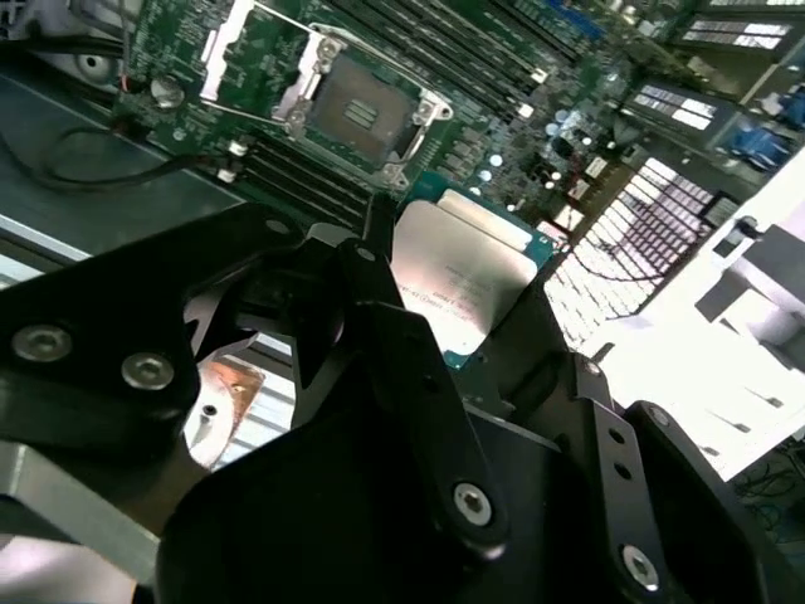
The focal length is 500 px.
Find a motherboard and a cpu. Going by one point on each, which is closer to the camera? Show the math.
Motherboard: at (528, 88), depth ~ 31.1 cm
Cpu: at (472, 269), depth ~ 14.7 cm
Compare the depths: 14.7 < 31.1
Closer to the camera: cpu
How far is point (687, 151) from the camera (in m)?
0.262
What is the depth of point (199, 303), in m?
0.088
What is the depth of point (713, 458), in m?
0.523
